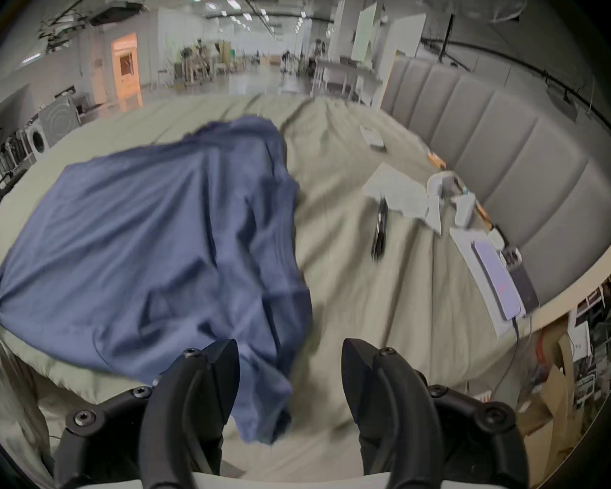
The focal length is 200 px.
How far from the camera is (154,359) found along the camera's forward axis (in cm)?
12.9

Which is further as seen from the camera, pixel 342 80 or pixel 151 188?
pixel 342 80

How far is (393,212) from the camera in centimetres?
31.9

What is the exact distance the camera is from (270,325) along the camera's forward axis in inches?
6.75

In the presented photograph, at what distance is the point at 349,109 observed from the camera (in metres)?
0.733

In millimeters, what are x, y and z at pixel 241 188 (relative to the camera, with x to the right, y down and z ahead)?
(-93, -84, 282)

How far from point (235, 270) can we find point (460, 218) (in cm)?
42.8

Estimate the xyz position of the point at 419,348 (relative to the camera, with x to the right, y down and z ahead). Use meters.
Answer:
(0.128, 0.112, 0.183)

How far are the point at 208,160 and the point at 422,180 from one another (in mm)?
469

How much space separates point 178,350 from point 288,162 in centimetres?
34.2

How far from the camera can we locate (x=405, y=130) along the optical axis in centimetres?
66.5

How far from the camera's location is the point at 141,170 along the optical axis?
0.294 meters

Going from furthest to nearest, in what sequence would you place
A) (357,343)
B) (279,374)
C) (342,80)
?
(342,80)
(279,374)
(357,343)

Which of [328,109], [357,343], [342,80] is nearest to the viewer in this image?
[357,343]

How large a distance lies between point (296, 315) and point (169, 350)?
0.413 ft

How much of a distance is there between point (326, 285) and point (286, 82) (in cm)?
531.3

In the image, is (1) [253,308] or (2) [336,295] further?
(2) [336,295]

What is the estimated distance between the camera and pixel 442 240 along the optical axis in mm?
304

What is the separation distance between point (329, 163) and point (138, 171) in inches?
15.09

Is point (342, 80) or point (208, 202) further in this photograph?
point (342, 80)

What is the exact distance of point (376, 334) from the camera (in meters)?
0.188

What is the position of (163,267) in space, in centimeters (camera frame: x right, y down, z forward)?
(-15.9, 2.4, 19.1)

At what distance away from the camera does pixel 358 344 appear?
97 mm
